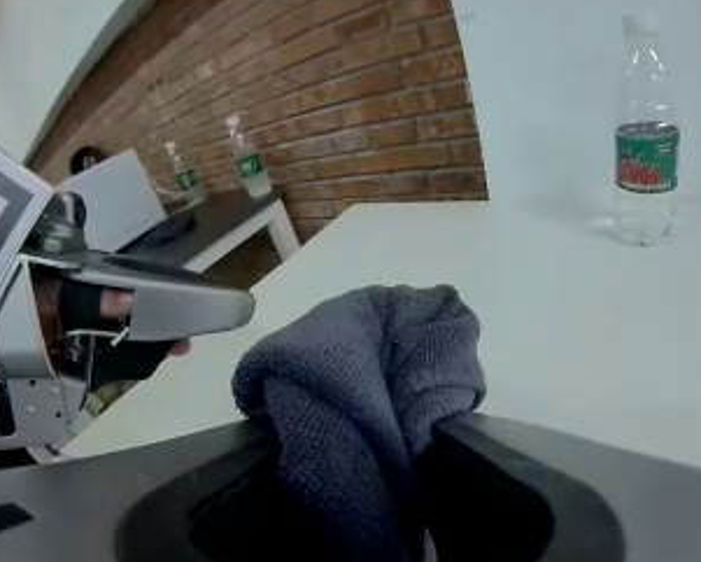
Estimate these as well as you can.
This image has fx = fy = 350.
The camera is separated from the dark blue-grey fuzzy cloth near <364, 383> by 9 centimeters.
The z-distance from the camera to point <362, 441> is 9 centimeters.
Point <292, 465> has a depth from the camera of 8 centimeters.
